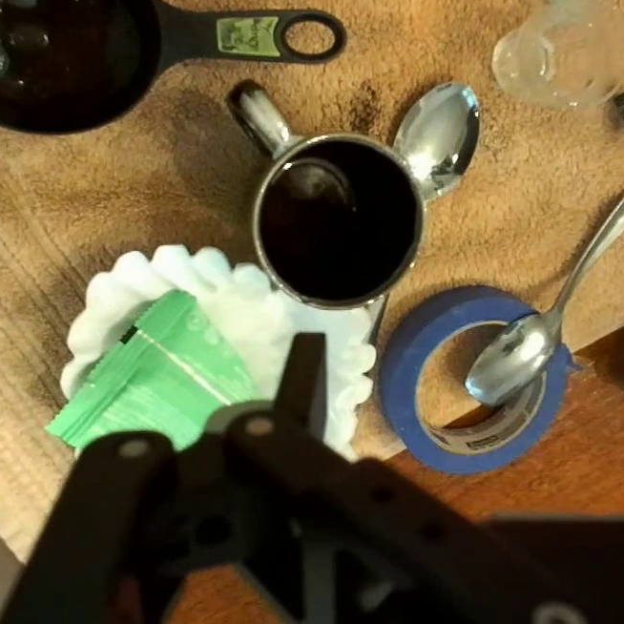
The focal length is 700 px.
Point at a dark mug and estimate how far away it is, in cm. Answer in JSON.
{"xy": [339, 207], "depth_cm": 35.6}
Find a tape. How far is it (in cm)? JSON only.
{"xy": [478, 448], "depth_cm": 40.8}
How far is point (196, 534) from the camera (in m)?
0.113
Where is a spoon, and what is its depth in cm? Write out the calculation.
Position in the image: (440, 126)
Edge pixels: (421, 97), (464, 173)
Span in pixels = √((464 - 421)² + (173 - 97)²) = 87 px
True span ≈ 4.4 cm
Distance = focal length · true span / span in pixels = 700 · 4.4 / 87 = 35.4 cm
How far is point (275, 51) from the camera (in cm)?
30.9
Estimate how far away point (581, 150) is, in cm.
39.8
